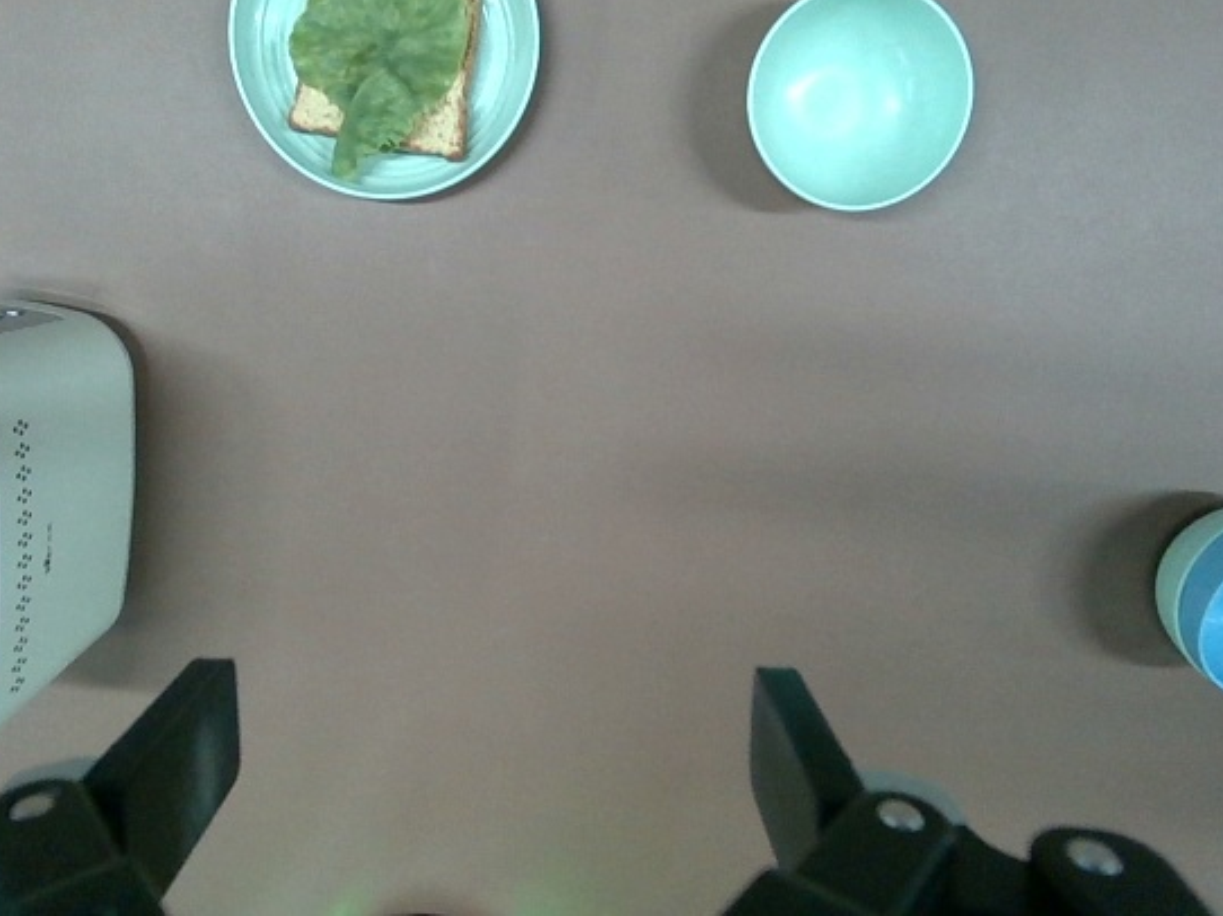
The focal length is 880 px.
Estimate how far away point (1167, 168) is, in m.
0.576
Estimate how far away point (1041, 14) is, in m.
0.560
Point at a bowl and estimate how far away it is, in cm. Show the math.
Position in the image: (863, 75)
Opposite edges: (748, 94), (971, 94)
Apparent size = 971 − 748 = 223 px
Physical size ≈ 13.4 cm
Depth = focal length × physical size / apparent size = 880 × 13.4 / 223 = 52.9 cm
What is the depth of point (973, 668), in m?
0.645
